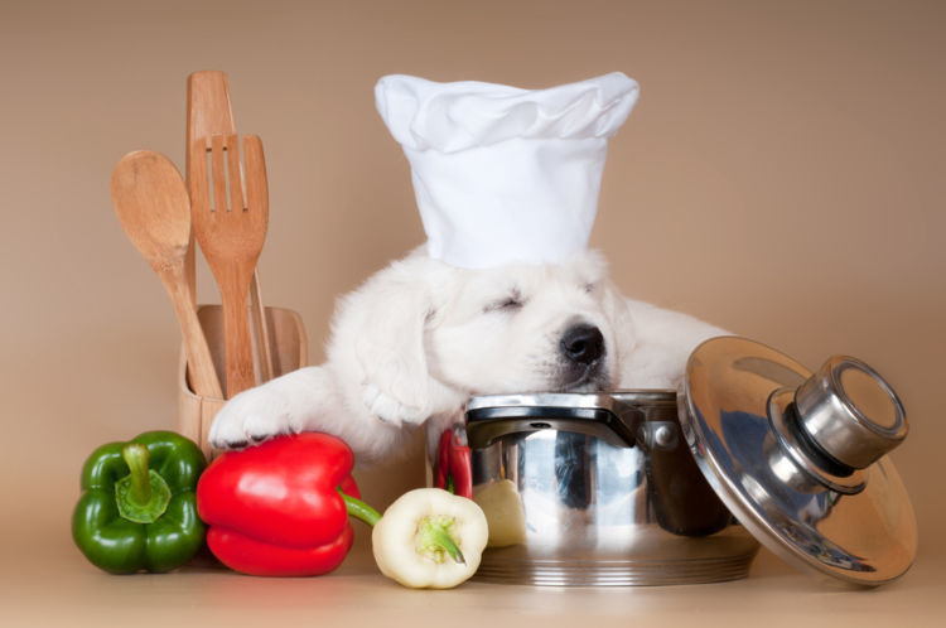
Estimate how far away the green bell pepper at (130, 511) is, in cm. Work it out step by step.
Edges: (138, 434), (138, 573)
True size ≈ 29.9 cm
Size in the image = 573 − 434 = 139 px
Focal length ≈ 1100 px
Distance = focal length × true size ÷ size in the image = 1100 × 29.9 ÷ 139 = 236.6 cm
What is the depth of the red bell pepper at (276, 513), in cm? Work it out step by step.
Edges: (195, 494), (358, 494)
True size ≈ 33.4 cm
Size in the image = 358 − 195 = 163 px
Distance = focal length × true size ÷ size in the image = 1100 × 33.4 ÷ 163 = 225.4 cm
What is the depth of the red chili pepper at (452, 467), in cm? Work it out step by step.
Edges: (454, 427), (454, 494)
True size ≈ 12.9 cm
Size in the image = 494 − 427 = 67 px
Distance = focal length × true size ÷ size in the image = 1100 × 12.9 ÷ 67 = 211.8 cm
